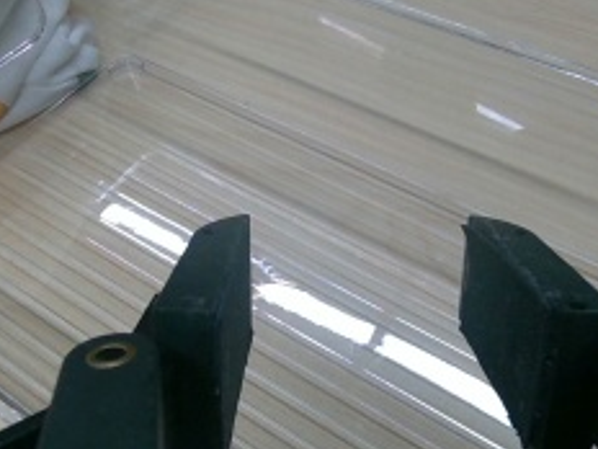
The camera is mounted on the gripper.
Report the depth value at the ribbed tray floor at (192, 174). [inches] around 9.4 in
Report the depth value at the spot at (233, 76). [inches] around 10.8 in
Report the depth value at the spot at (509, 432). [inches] around 6.8 in
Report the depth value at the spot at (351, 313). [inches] around 7.9 in
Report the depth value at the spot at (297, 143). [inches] around 9.8 in
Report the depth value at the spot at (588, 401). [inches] around 2.9 in
